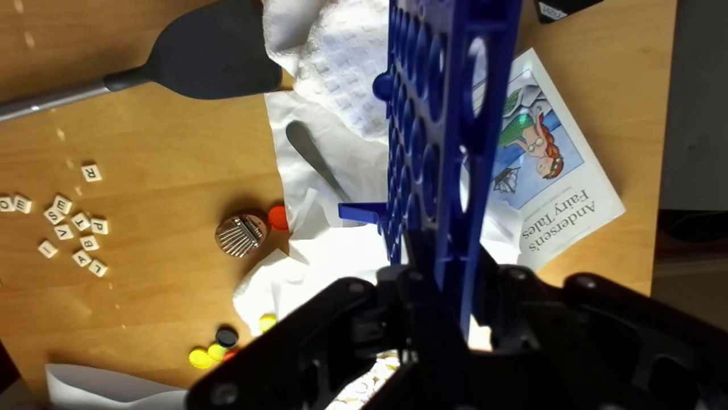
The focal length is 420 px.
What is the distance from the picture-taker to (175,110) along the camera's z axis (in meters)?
0.47

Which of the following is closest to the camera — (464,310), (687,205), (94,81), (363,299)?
(363,299)

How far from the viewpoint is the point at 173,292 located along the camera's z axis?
56.6 centimetres

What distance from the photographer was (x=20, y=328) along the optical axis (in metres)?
0.62

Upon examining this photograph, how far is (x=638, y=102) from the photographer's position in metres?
0.41

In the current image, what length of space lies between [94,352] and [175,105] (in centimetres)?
41.3

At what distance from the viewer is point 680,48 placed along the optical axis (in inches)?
23.28

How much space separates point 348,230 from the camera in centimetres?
46.8

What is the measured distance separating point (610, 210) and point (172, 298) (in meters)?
0.55

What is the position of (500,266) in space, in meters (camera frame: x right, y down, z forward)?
(0.041, 0.018, 0.130)

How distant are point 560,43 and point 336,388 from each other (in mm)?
405

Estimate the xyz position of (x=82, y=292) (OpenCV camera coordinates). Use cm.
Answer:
(-39.7, 11.8, 58.0)

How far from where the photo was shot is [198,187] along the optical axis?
50.3 cm

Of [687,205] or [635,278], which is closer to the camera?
[635,278]

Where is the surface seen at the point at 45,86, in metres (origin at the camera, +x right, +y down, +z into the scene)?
(-0.363, -0.137, 0.470)

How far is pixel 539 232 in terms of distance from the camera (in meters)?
0.44

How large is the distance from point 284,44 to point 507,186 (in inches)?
10.10

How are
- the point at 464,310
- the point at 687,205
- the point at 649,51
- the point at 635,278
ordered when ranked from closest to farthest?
the point at 464,310 → the point at 649,51 → the point at 635,278 → the point at 687,205

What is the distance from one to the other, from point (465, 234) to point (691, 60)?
68.1 cm

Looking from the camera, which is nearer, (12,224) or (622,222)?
(622,222)

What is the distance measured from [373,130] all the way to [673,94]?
0.51 meters

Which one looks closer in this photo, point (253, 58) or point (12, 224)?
point (253, 58)

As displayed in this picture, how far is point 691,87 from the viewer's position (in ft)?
2.04
